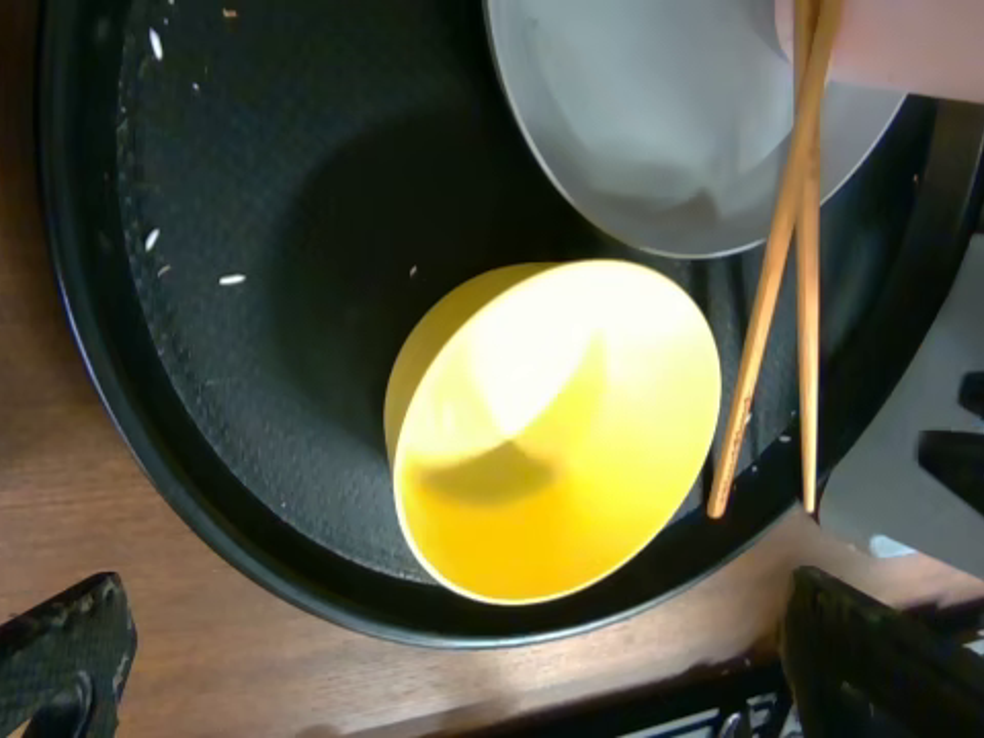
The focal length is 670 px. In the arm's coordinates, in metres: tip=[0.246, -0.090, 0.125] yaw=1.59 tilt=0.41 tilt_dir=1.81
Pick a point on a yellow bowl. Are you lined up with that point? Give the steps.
Yellow bowl: at (552, 390)
Going straight down, the gripper lands at: (293, 335)
Offset right in the picture ≈ 0.095 m
Offset up in the picture ≈ -0.034 m
Picture right, in the arm's axes = (cos(yaw), sin(yaw)) = (cos(1.59), sin(1.59)) = (-0.019, 1.000)
Picture up, in the arm's axes = (-sin(yaw), cos(yaw)) = (-1.000, -0.019)
Move = offset right × picture right + offset up × picture up = 0.095 × (-0.019, 1.000) + (-0.034) × (-1.000, -0.019) = (0.032, 0.096) m
New position = tip + move = (0.246, -0.090) + (0.032, 0.096) = (0.278, 0.006) m
Length of the move = √(0.032² + 0.096²) = 0.101 m
Lined up (within 0.02 m)? 0.101 ≥ 0.02, so no
